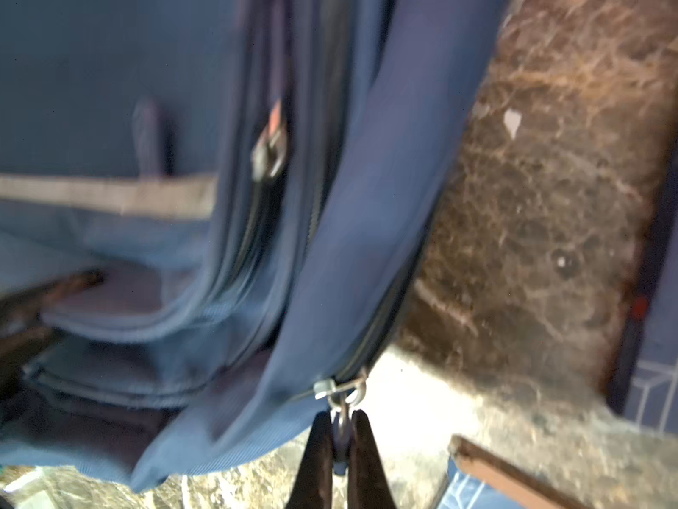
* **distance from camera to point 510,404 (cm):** 10.8
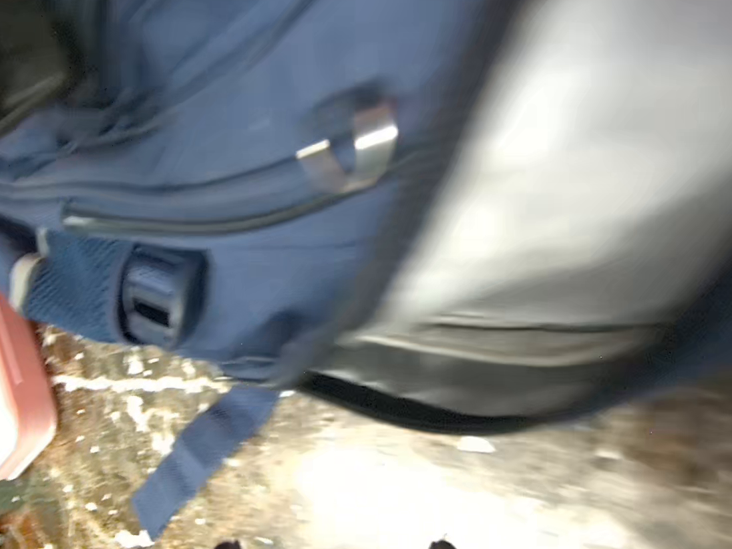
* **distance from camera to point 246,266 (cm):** 12.9
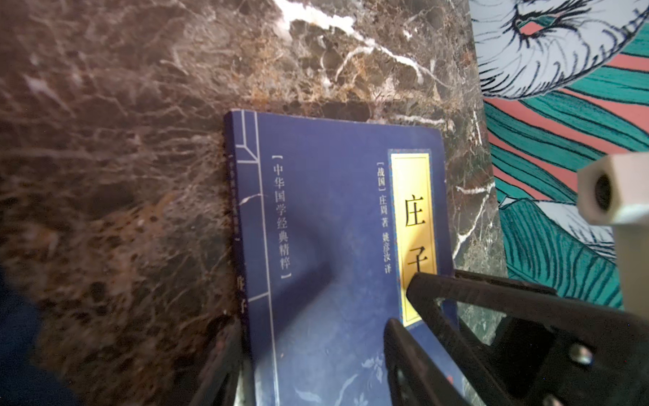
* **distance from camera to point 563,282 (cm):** 36.9
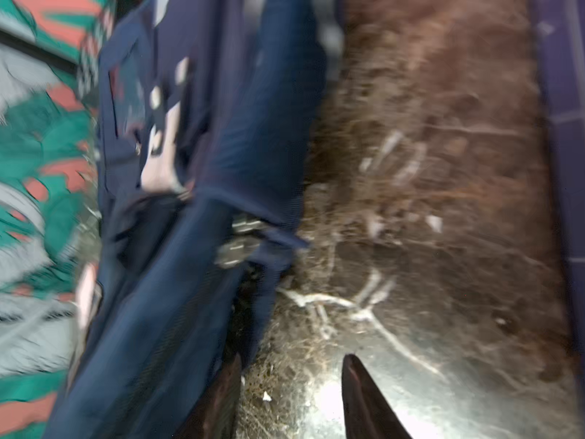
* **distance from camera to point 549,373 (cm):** 9.7
